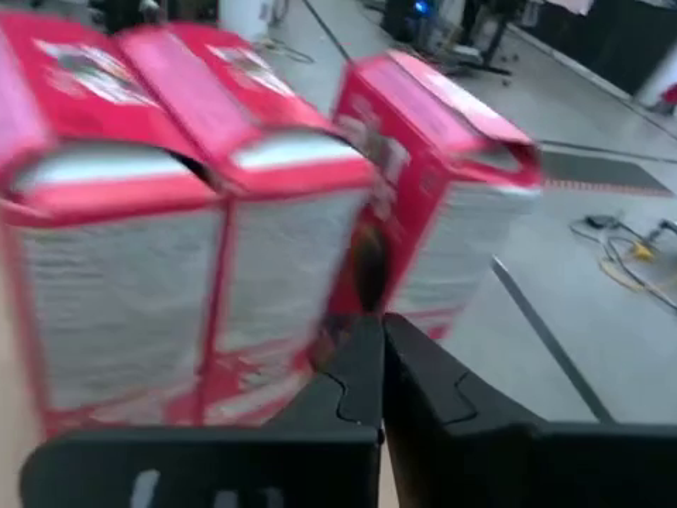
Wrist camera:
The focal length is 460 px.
the spot at pixel 497,328 camera range = 1.78 m.
the spot at pixel 363,188 / the spot at pixel 535,226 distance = 2.59 m.
the spot at pixel 126,264 depth (from camera) = 0.10 m.
line length the spot at pixel 126,264 to the spot at pixel 357,422 = 0.06 m.
